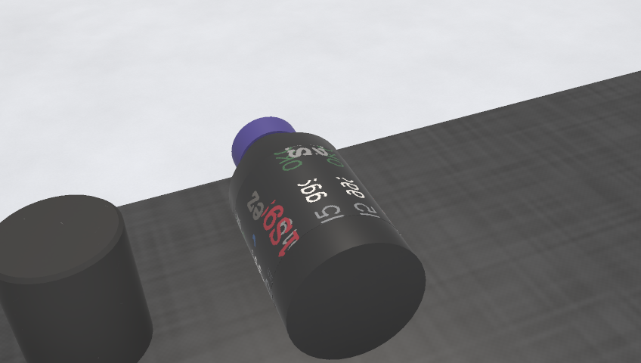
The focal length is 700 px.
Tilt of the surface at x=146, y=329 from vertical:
0°
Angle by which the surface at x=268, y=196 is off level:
38°
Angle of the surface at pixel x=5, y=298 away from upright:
0°
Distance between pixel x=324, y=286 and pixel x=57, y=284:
79 mm
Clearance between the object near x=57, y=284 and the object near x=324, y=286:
39 mm
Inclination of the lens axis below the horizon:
35°
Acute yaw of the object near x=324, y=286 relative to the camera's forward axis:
18°
